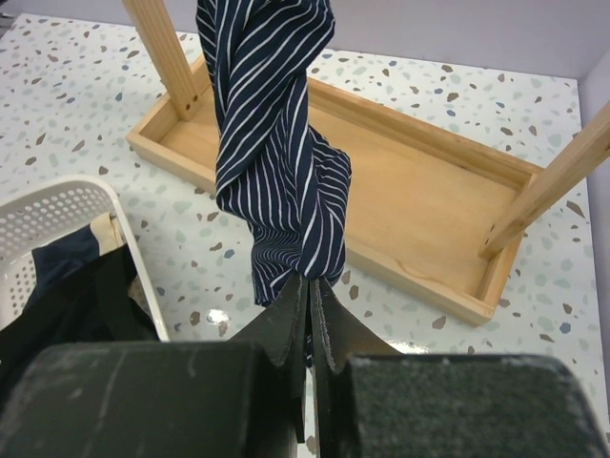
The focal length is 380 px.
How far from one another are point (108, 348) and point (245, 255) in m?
0.50

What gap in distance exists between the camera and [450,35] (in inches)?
24.71

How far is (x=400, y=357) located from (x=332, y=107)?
617mm

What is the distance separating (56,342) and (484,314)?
1.574ft

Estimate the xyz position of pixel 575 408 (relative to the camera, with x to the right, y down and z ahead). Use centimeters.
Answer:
(2.2, 1.4, 3.1)

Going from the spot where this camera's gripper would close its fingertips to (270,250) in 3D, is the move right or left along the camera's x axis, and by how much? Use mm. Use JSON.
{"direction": "left", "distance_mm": 20}

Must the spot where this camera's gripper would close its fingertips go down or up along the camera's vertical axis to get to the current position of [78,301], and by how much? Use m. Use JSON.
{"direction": "down", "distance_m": 0.058}

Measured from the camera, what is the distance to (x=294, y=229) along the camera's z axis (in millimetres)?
175

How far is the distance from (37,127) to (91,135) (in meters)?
0.10

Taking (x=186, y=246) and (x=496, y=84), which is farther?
(x=496, y=84)

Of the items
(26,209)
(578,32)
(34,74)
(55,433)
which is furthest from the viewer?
(34,74)

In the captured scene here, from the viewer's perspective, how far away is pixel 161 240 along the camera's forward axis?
54.7 cm

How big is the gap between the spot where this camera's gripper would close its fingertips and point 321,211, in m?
0.03

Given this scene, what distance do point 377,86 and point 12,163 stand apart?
63.1 cm

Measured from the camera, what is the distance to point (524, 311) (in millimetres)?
484

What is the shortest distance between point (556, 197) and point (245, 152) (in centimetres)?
31.8

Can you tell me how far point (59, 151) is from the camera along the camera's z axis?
623mm

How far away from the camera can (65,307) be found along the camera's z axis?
430 mm

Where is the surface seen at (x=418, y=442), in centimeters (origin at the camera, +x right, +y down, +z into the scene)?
(0.8, 1.6, 2.9)

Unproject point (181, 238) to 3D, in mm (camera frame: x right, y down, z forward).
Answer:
(-192, 5, 548)

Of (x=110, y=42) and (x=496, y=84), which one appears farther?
(x=110, y=42)

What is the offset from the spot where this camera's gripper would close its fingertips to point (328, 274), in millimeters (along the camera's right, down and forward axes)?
(7, -3, -9)

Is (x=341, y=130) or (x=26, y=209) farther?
(x=341, y=130)

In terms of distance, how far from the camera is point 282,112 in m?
0.17

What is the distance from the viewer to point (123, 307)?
15.79 inches

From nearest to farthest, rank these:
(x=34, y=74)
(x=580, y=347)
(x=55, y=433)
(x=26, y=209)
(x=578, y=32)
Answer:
(x=55, y=433), (x=580, y=347), (x=26, y=209), (x=578, y=32), (x=34, y=74)

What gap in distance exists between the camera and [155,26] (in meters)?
0.49
